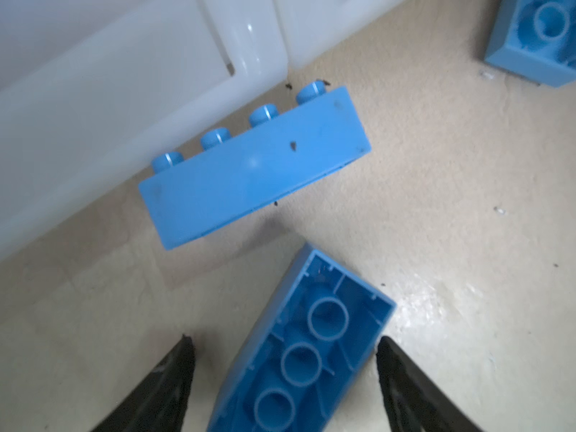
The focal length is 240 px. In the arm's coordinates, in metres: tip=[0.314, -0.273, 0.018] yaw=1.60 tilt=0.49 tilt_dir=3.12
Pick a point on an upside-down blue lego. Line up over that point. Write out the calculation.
Upside-down blue lego: pixel (301, 359)
Spot straight below the gripper: (283, 348)
Error right in the image ≈ 0.005 m
Error up in the image ≈ 0.006 m (measured parallel to the ground, though from here the point appears below the landing spot)
Image right, in the arm's axes = (cos(yaw), sin(yaw)) = (cos(1.60), sin(1.60)) = (-0.029, 1.000)
Image up, in the arm's axes = (-sin(yaw), cos(yaw)) = (-1.000, -0.029)
Move = error right * image right + error up * image up = 0.005 * (-0.029, 1.000) + 0.006 * (-1.000, -0.029) = (-0.006, 0.005) m
New position = tip + move = (0.314, -0.273) + (-0.006, 0.005) = (0.308, -0.268) m
Distance to move = sqrt((-0.006)^2 + 0.005^2) = 0.008 m
Lined up already (within 0.02 m)? 0.008 < 0.02, so yes
